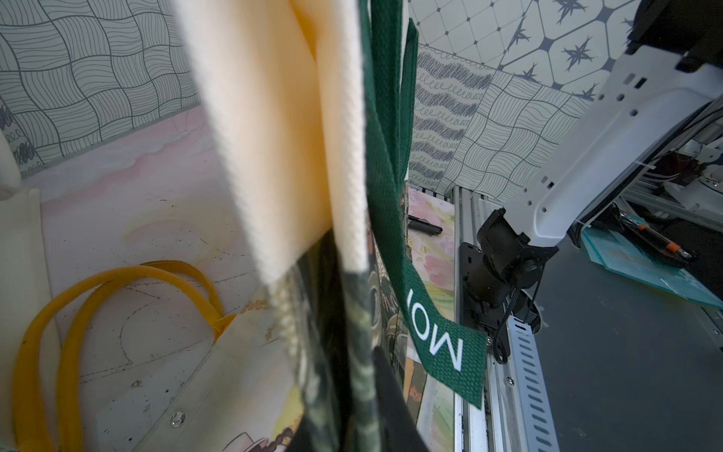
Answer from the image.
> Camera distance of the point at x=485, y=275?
Somewhere near 38.1 cm.
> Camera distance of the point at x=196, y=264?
Somewhere near 36.2 cm.
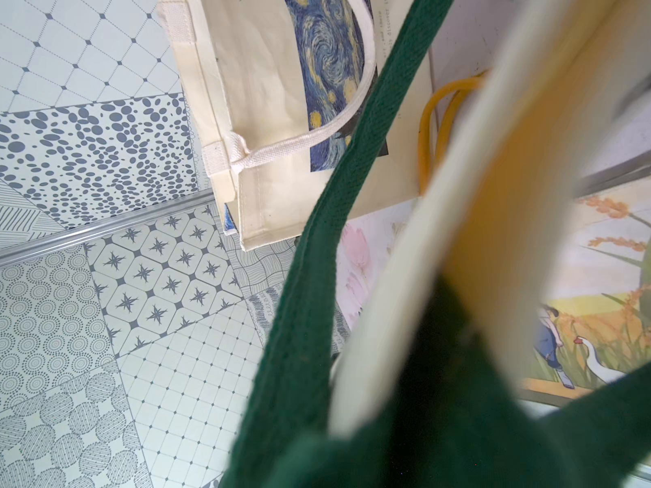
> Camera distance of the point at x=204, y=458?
Somewhere near 68.6 cm.
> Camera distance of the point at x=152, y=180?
Somewhere near 69.4 cm.
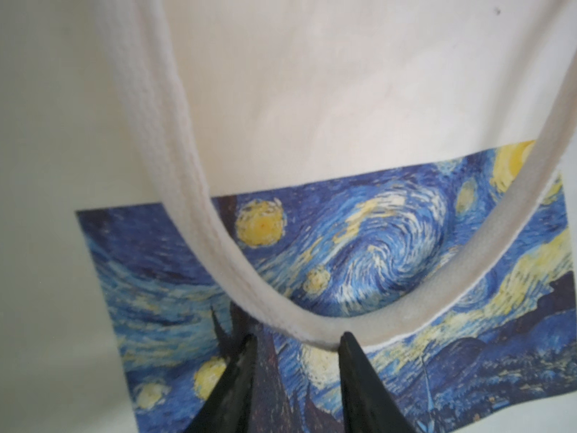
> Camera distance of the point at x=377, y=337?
Somewhere near 11.2 cm.
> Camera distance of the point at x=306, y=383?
Somewhere near 12.2 cm.
